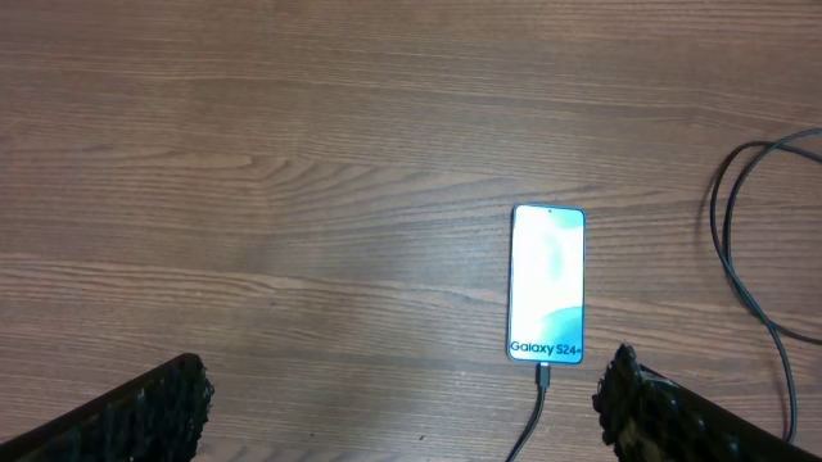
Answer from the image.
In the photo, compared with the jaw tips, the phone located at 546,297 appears higher.
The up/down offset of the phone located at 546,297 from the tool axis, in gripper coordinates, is 17.2 cm down.
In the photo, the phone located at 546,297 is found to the right of the gripper.
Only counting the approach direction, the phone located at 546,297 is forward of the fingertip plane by 27.8 cm.
